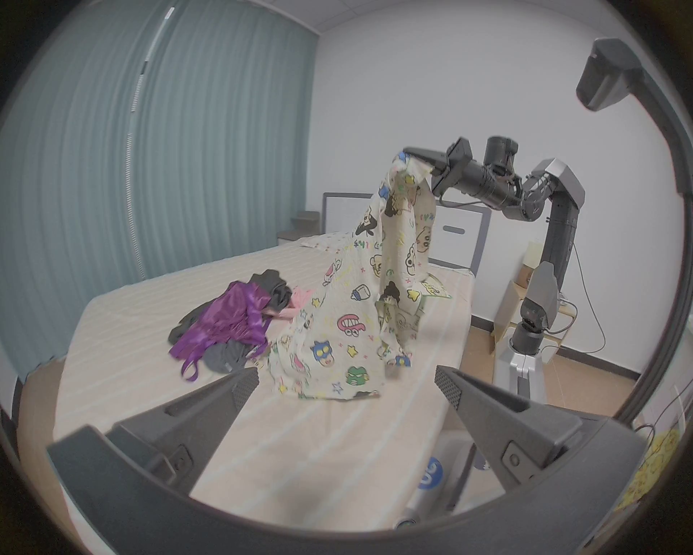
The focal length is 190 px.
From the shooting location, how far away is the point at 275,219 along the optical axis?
1.78 meters

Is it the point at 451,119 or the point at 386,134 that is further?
the point at 386,134

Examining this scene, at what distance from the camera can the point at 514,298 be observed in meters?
0.86

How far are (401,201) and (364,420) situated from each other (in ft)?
1.33

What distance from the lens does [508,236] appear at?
95.0 centimetres

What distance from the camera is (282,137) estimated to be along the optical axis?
1.50 meters

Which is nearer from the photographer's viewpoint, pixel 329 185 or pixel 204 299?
pixel 204 299

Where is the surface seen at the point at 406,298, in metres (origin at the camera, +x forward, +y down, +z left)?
(0.284, 0.033, -0.096)

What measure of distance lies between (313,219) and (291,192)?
39.0 centimetres

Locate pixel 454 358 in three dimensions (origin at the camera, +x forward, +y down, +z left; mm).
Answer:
(472, 237, -320)

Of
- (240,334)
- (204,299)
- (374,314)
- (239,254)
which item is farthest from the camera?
(239,254)

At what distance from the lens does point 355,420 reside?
31.5cm

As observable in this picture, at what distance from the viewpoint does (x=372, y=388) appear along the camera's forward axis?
0.35 metres

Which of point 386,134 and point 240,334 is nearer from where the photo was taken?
point 240,334

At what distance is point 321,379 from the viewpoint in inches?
13.86

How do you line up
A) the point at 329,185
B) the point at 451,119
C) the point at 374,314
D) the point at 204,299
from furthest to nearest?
the point at 329,185, the point at 451,119, the point at 204,299, the point at 374,314

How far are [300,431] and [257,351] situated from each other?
0.24 meters

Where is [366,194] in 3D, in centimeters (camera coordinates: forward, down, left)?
(149.6, -69.9, -17.7)

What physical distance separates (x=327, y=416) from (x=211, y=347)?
1.079ft

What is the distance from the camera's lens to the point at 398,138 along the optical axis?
1.20 meters

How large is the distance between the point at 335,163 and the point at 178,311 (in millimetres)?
1693

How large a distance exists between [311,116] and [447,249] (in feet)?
6.24

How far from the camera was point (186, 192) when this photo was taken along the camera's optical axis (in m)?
1.03
